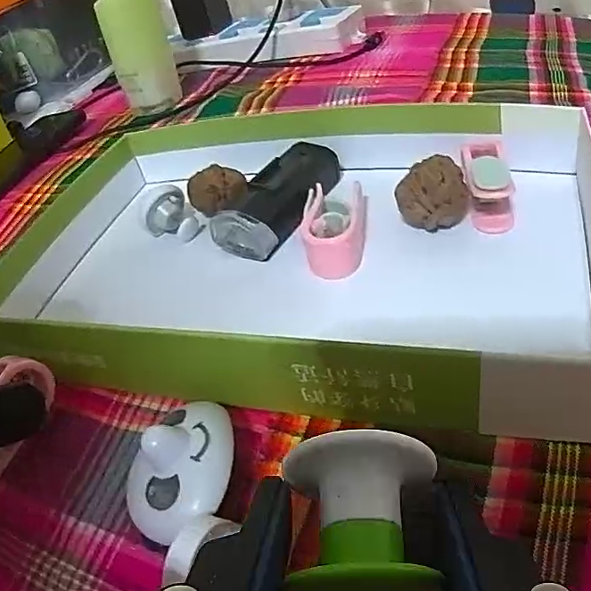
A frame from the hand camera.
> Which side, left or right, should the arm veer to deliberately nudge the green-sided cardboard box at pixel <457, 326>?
right
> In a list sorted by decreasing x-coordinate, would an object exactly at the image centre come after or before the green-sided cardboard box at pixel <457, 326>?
after
